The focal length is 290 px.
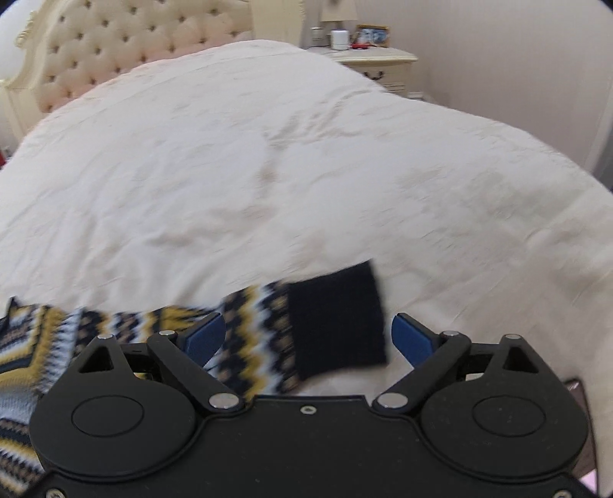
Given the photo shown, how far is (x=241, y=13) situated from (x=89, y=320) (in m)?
1.34

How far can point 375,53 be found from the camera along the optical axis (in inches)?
41.51

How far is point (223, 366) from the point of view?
194 millimetres

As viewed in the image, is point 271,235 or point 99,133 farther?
point 99,133

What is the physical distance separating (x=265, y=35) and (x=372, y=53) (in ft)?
1.65

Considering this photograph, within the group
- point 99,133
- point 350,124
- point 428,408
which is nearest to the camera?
point 428,408

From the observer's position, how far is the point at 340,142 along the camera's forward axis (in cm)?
38.7

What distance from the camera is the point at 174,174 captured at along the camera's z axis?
424 millimetres

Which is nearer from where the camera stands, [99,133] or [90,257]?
[90,257]

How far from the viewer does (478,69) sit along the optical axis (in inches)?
36.45

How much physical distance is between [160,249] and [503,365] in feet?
1.17

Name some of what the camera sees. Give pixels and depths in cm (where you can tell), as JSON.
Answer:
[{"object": "tufted headboard", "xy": [127, 46], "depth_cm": 85.2}, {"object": "dark navy cuff", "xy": [337, 321]}, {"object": "nightstand", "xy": [367, 61], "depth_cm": 101.9}]

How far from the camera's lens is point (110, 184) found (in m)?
0.44

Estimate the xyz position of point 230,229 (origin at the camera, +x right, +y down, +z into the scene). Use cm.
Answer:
(-9.5, -2.9, 32.6)

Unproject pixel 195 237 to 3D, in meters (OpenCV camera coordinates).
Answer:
(-0.139, -0.020, 0.325)

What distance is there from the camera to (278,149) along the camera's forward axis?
0.42m

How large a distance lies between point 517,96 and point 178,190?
4.209 ft

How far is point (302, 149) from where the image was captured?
15.87 inches
